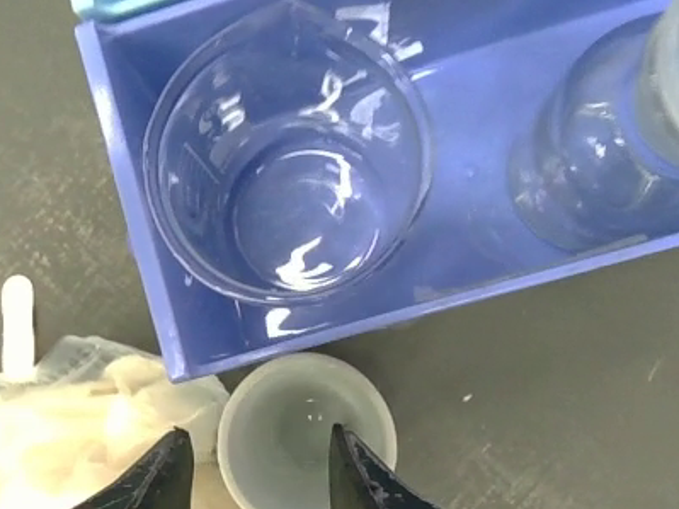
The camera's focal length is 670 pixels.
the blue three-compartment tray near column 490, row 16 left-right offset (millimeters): 61 to the right
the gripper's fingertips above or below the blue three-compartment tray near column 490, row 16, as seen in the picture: below
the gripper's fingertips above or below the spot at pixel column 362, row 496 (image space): above
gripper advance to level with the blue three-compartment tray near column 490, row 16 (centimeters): 10.3
